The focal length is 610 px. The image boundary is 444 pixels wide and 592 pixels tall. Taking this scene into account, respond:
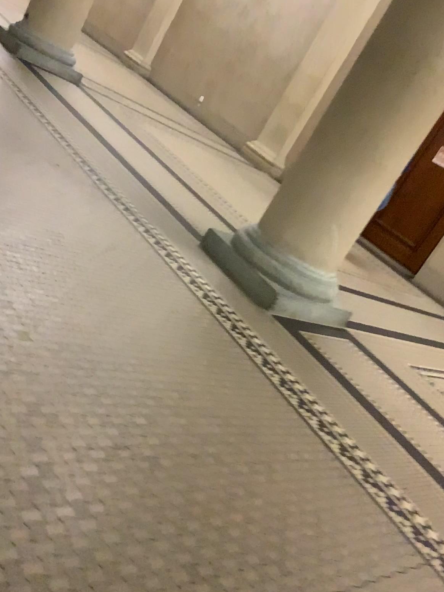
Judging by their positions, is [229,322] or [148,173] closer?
[229,322]

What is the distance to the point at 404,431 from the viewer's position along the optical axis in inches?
105

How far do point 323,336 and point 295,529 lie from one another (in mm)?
1696

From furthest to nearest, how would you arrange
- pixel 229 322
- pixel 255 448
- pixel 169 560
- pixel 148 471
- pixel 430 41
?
pixel 430 41, pixel 229 322, pixel 255 448, pixel 148 471, pixel 169 560

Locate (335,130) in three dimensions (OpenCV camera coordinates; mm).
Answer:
(600, -876, 3211)

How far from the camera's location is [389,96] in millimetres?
3027

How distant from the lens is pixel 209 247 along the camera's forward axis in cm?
349

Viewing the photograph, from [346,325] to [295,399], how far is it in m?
1.42

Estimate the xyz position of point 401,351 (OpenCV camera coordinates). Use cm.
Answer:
(112, 35, 381)

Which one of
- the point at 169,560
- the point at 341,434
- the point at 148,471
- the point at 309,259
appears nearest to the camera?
the point at 169,560

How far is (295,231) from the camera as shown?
3.32 meters

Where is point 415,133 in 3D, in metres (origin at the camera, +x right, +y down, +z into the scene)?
(0.99, -0.83, 3.10)

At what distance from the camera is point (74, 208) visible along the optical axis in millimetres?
2943

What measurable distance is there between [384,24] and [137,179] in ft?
5.81

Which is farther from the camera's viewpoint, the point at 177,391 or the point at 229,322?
the point at 229,322

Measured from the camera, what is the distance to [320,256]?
3383 mm

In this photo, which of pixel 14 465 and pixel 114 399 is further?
pixel 114 399

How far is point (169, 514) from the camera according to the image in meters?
1.43

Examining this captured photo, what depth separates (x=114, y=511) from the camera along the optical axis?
4.42 feet

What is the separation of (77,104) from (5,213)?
275cm

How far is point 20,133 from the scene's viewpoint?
3528 millimetres

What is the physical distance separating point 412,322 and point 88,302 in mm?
3152

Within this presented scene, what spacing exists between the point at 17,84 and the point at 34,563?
13.7 feet
